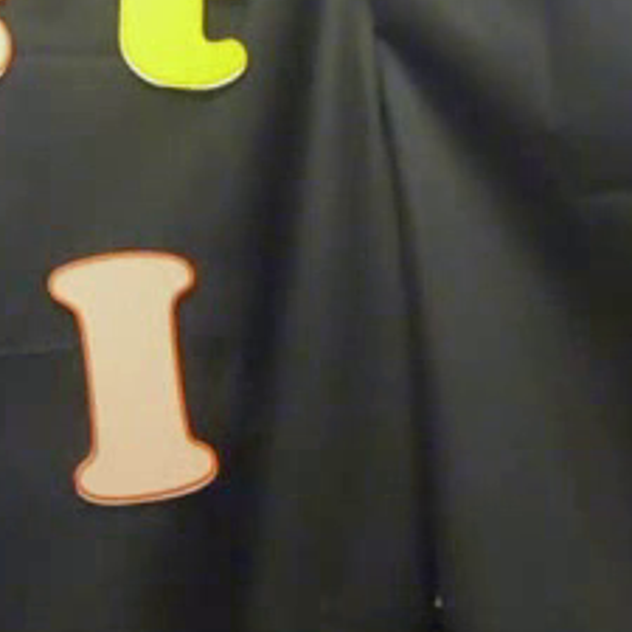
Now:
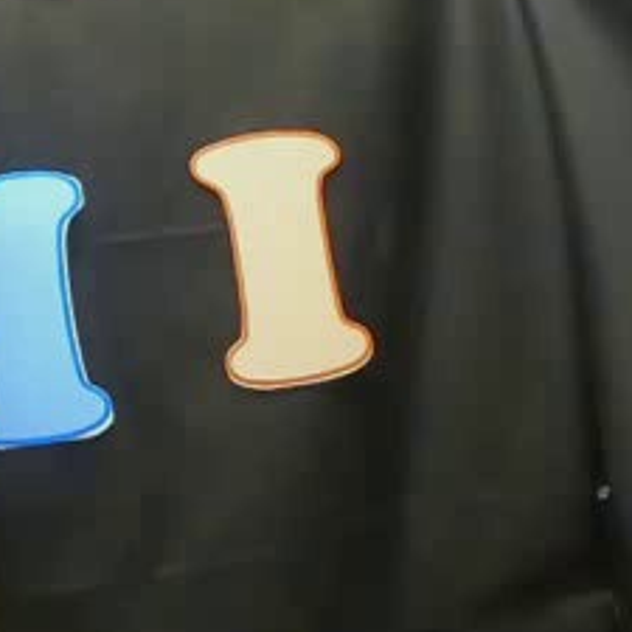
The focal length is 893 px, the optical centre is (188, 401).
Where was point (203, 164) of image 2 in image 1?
[61, 283]
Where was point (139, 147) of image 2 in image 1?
[0, 262]
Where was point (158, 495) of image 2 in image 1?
[7, 603]
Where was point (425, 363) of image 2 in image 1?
[270, 480]
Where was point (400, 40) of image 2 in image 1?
[263, 158]
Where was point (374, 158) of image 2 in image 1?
[230, 278]
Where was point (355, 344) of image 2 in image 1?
[201, 463]
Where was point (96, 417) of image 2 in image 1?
out of view
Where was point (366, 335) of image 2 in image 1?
[212, 455]
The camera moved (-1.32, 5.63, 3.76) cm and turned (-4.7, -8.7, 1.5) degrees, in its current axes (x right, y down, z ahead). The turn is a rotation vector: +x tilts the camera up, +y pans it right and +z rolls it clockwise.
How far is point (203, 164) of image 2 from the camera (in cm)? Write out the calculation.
Same point in image 1: (61, 283)
Lens distortion: too large to triangulate
Depth ≈ 88.1 cm
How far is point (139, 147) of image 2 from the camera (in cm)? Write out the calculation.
Same point in image 1: (0, 262)
Lens distortion: too large to triangulate
Depth ≈ 87.0 cm
